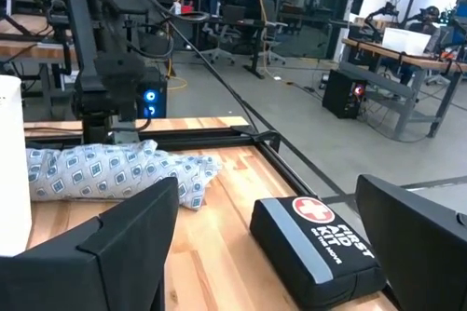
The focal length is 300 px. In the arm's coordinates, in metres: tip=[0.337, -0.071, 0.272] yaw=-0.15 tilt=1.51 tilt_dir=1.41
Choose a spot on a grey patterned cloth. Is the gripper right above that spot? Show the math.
Grey patterned cloth: at (93, 171)
Going straight down, the gripper lands: below the image
Offset right in the image ~ -0.234 m
Offset up in the image ~ 0.324 m
Image right, in the arm's axes = (cos(yaw), sin(yaw)) = (cos(-0.15), sin(-0.15)) = (0.989, -0.149)
Image up, in the arm's axes = (-sin(yaw), cos(yaw)) = (0.149, 0.989)
Move = offset right * image right + offset up * image up = -0.234 * (0.989, -0.149) + 0.324 * (0.149, 0.989) = (-0.183, 0.355) m
New position = tip + move = (0.337, -0.071) + (-0.183, 0.355) = (0.154, 0.284) m
Distance to move = sqrt((-0.183)**2 + 0.355**2) = 0.399 m
Lined up (within 0.02 m)? 0.399 >= 0.02, so no
